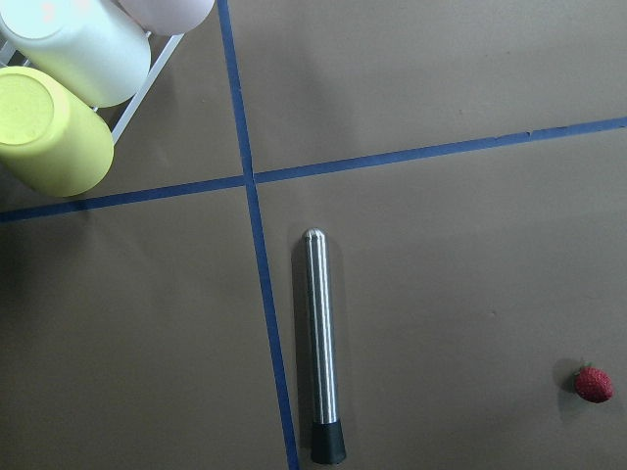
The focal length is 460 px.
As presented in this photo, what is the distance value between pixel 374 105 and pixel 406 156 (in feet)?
0.183

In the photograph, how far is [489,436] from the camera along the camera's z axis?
0.423 meters

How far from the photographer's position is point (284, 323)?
0.424 m

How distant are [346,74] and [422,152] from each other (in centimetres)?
10.1

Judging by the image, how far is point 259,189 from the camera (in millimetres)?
424

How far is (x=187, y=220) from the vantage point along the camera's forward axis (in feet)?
1.389

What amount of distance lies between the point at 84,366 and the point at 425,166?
367 millimetres

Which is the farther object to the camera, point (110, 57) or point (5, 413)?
point (5, 413)

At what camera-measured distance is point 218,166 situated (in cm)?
42.4

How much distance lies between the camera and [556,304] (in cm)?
42.5

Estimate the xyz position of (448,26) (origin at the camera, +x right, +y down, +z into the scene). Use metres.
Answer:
(0.125, -0.197, 0.426)

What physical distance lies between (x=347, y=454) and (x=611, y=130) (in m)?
0.392

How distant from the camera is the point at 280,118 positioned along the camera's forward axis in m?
0.424

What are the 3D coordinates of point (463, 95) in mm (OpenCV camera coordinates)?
(140, -133, 425)

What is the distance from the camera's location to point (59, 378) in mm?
421

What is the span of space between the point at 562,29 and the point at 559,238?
19.6 centimetres

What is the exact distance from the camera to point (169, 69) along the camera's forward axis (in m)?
0.424

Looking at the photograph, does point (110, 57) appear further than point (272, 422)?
No

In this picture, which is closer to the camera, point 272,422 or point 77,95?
point 77,95

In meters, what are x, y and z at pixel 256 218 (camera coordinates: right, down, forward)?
(-0.054, -0.018, 0.424)

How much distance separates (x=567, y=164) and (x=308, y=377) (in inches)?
12.34
